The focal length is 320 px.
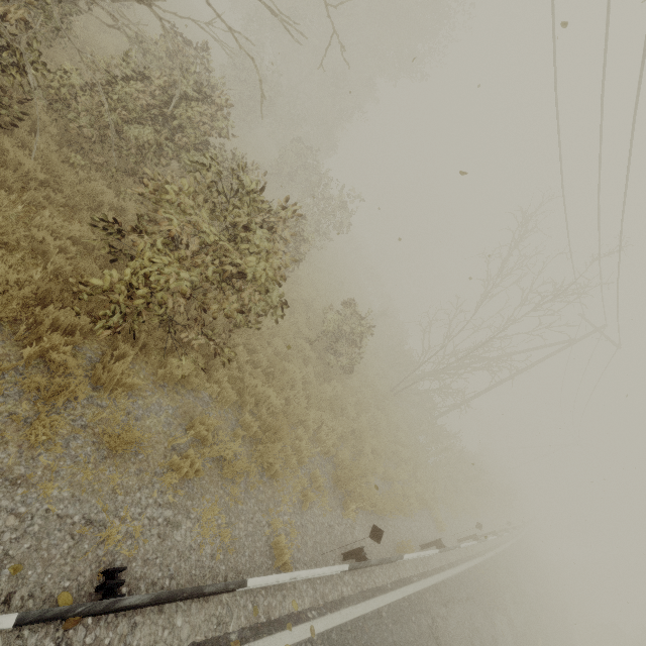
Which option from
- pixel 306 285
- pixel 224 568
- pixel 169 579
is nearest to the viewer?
pixel 169 579

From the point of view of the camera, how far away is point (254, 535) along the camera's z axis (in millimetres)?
5289

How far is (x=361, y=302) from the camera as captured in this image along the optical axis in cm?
2430

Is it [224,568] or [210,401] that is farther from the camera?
[210,401]

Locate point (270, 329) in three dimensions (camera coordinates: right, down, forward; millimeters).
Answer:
(-1559, 193, 9500)

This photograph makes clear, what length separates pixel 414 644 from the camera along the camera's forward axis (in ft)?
23.0

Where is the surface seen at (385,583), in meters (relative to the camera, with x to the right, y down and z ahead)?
(1.46, 6.12, 7.58)

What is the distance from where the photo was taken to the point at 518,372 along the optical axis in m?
20.9

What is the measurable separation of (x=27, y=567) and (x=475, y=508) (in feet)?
70.6

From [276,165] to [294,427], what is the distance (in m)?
15.6

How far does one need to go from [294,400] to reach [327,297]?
9435 millimetres

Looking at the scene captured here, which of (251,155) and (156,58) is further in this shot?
(251,155)

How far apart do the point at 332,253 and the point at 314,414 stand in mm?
18947

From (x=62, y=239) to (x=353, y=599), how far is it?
8344 mm

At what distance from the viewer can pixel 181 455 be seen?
16.2ft

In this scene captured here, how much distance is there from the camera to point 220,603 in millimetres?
4227

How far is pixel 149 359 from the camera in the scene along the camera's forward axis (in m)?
5.59

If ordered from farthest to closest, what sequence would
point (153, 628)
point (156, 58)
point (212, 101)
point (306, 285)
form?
point (306, 285), point (156, 58), point (212, 101), point (153, 628)

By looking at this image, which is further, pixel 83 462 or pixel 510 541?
pixel 510 541

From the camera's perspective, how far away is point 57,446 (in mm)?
3648

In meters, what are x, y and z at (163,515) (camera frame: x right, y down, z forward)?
(-2.10, 2.52, 4.24)
